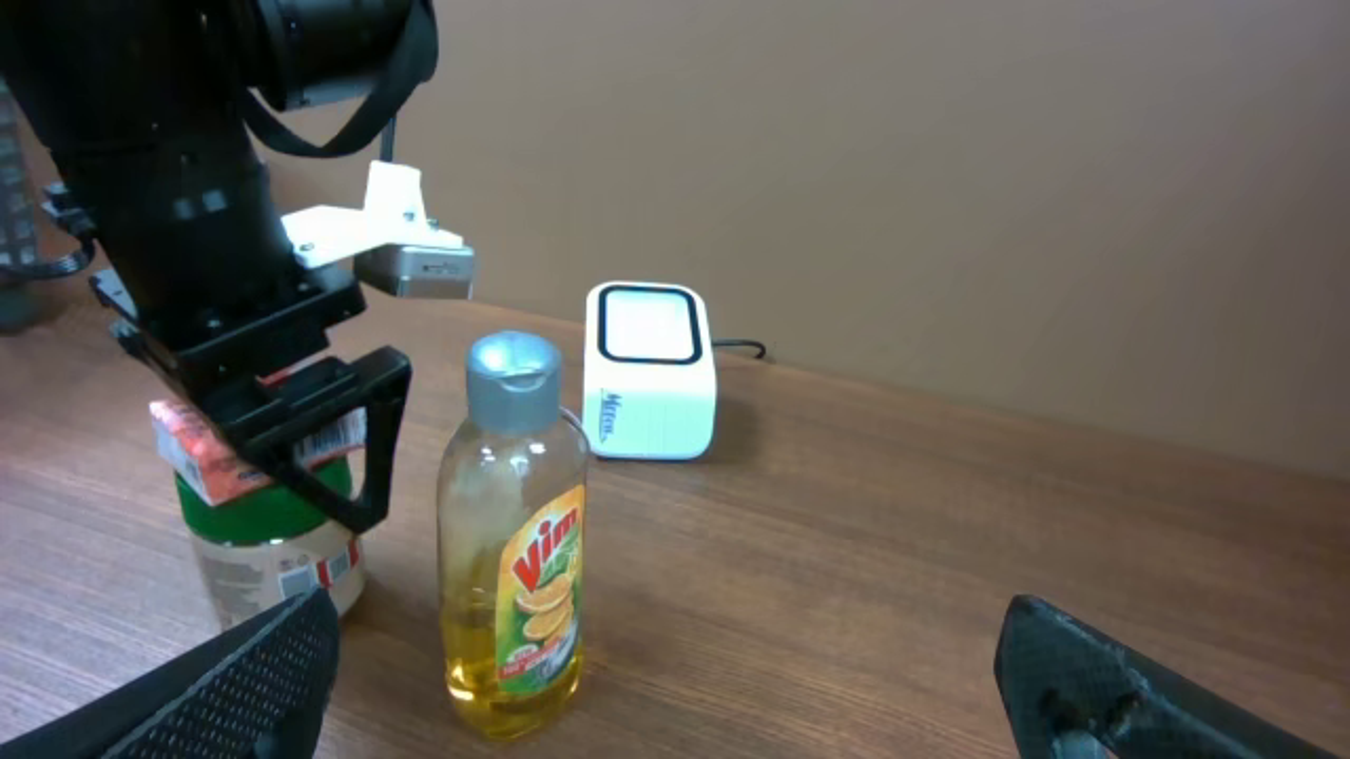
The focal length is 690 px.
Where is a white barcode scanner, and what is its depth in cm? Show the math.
Location: (648, 407)
Edges: (585, 371), (714, 371)
Size in the image = 714 - 585 = 129 px
Physical size: about 8.7 cm
Distance from the camera = focal length * physical size / size in the image = 690 * 8.7 / 129 = 46.5 cm
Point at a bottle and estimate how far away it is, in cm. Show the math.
Location: (513, 464)
Edges: (440, 533), (581, 537)
Size in the image = sqrt((581 - 440)^2 + (537 - 533)^2) = 141 px
Physical size: about 5.0 cm
Distance from the camera = focal length * physical size / size in the image = 690 * 5.0 / 141 = 24.5 cm
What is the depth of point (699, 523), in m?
0.41
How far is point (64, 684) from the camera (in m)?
0.28
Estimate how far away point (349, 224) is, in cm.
28.2
